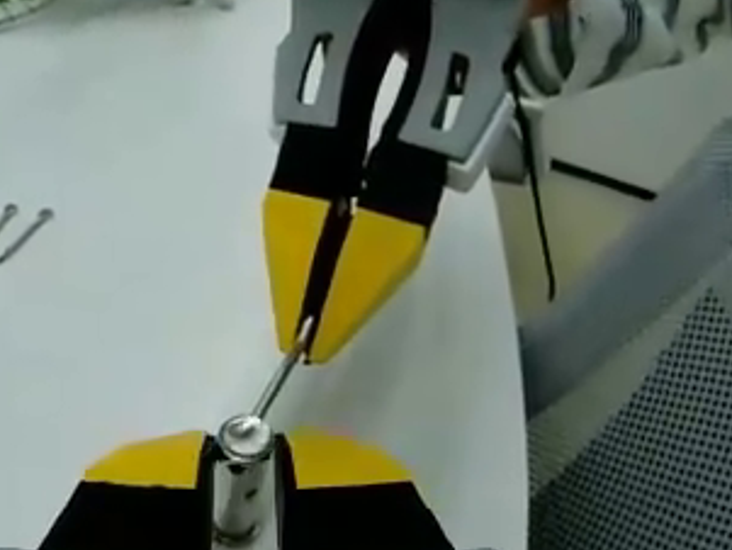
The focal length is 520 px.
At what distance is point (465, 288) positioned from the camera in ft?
0.955

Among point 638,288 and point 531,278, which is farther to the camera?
point 531,278

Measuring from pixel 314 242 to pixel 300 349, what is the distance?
3.1 cm

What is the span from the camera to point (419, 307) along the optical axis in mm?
271

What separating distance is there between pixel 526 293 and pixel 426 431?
1.504 metres

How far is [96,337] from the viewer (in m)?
0.202

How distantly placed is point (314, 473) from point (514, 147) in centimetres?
130.2

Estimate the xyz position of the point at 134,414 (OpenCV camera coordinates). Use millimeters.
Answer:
(-86, 57, 181)

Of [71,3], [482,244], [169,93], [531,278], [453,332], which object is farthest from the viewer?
[531,278]

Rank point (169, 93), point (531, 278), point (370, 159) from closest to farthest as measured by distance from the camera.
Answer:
point (370, 159), point (169, 93), point (531, 278)

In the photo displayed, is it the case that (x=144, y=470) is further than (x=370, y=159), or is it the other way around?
(x=370, y=159)

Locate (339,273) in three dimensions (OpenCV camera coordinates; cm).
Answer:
(-0.7, 0.0, 14.4)

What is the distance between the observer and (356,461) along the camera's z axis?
3.93 inches

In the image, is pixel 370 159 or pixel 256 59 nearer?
pixel 370 159

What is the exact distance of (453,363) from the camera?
24.5cm

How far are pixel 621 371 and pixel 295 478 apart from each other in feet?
0.644

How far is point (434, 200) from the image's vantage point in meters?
0.144

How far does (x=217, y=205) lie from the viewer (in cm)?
30.2

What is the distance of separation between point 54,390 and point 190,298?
8.1cm

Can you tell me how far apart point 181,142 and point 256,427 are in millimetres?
291

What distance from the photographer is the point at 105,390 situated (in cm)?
18.4

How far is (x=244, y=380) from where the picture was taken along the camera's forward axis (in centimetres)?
20.8

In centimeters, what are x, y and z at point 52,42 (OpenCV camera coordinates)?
(-38.1, -28.9, 50.7)
